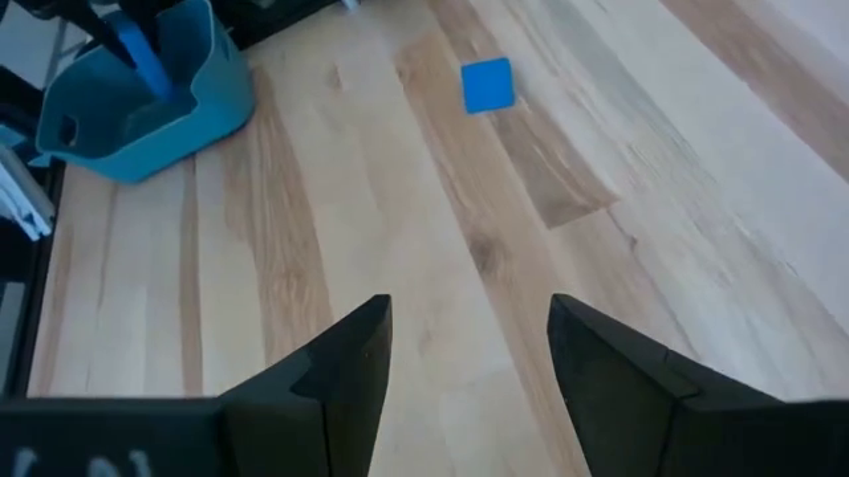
The blue block at (487,74) lies roughly 8.2 inches from the fingertips.
The blue bin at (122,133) lies roughly 16.4 inches from the fingertips.
